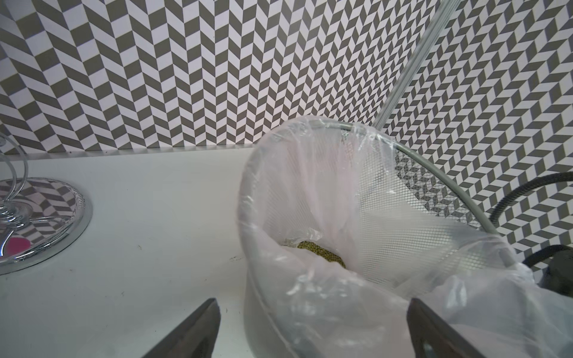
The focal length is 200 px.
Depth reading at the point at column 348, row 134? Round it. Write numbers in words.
Ten inches.
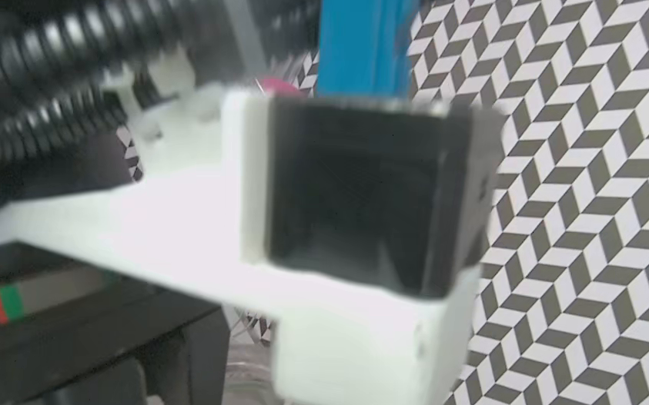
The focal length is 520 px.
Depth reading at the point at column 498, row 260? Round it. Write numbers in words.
Twenty-three inches.
